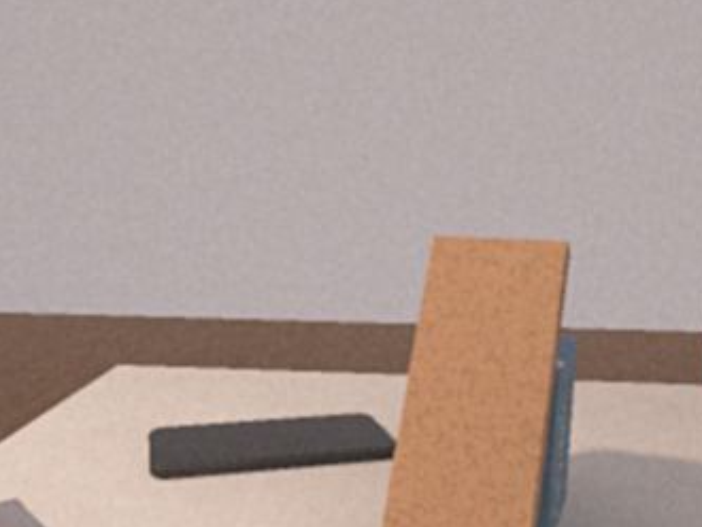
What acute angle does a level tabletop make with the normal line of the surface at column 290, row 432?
90°.
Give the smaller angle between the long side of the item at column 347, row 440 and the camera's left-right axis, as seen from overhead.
15°.
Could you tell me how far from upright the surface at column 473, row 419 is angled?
29°.
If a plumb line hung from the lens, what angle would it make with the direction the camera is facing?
83°.
